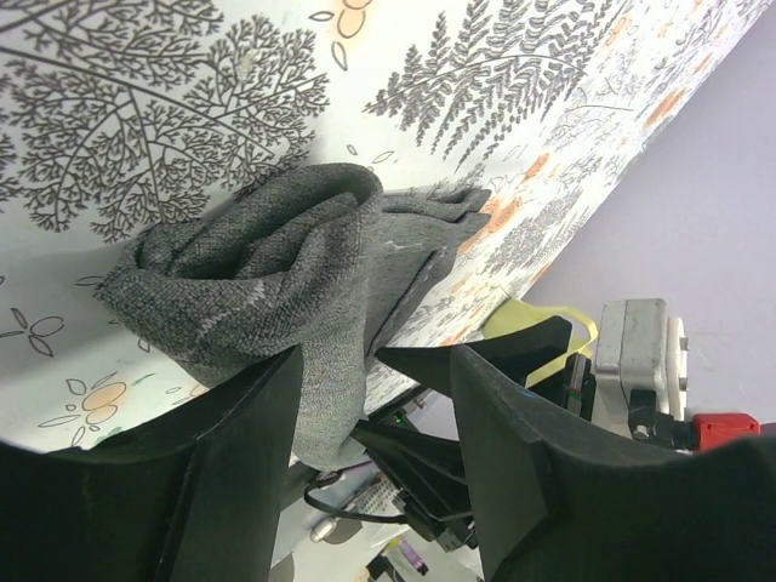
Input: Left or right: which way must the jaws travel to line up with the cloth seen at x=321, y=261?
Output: Pretty sure it's left.
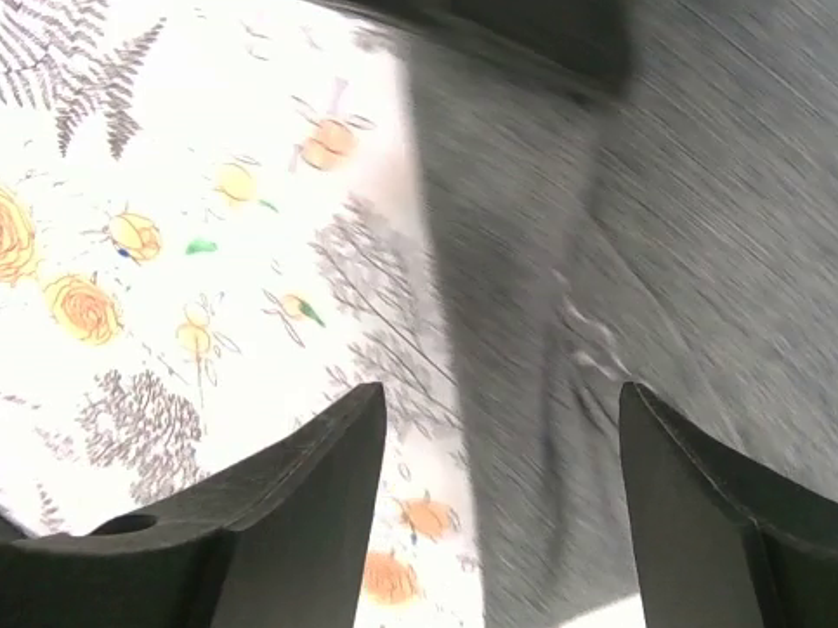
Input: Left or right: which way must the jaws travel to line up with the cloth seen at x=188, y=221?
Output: Pretty sure it's left.
